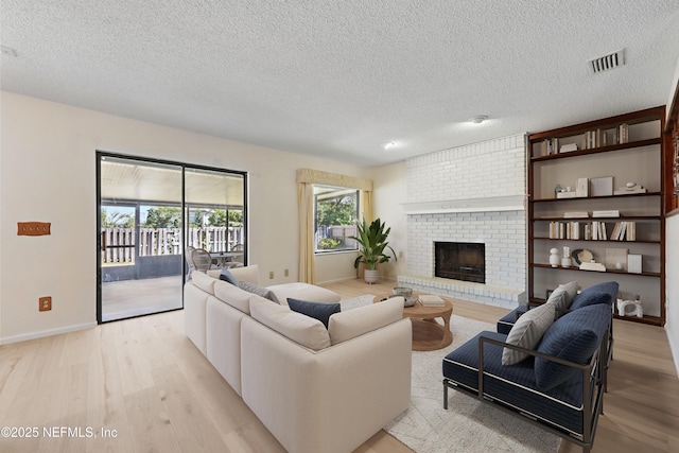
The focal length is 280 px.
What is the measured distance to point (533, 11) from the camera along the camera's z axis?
72.6 inches

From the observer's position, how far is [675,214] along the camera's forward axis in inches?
107

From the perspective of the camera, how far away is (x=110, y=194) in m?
3.73

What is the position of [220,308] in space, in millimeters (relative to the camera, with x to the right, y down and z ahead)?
(-940, 643, 2223)

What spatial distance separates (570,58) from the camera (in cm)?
236

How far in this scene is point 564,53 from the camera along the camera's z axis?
2283 mm

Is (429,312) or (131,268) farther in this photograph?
(131,268)

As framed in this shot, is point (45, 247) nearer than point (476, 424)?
No

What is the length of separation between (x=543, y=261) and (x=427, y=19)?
13.4 ft

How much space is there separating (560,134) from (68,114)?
254 inches

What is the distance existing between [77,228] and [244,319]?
2.92 metres

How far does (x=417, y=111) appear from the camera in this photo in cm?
344

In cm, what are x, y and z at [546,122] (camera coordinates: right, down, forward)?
(284, -142, 386)

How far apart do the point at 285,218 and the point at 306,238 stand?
0.55 m

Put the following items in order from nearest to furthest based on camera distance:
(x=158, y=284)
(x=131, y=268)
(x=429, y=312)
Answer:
(x=429, y=312)
(x=131, y=268)
(x=158, y=284)

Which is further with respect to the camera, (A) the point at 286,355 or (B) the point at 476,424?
(B) the point at 476,424

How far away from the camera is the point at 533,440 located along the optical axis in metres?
1.59

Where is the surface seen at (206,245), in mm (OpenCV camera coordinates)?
(-2142, 307, 4539)

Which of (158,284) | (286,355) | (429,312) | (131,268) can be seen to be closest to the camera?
(286,355)

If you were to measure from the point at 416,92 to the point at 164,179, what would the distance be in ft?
12.2

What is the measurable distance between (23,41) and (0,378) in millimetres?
2645

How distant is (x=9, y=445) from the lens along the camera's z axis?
1590 millimetres

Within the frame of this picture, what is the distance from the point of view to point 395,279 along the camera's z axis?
6.22 metres
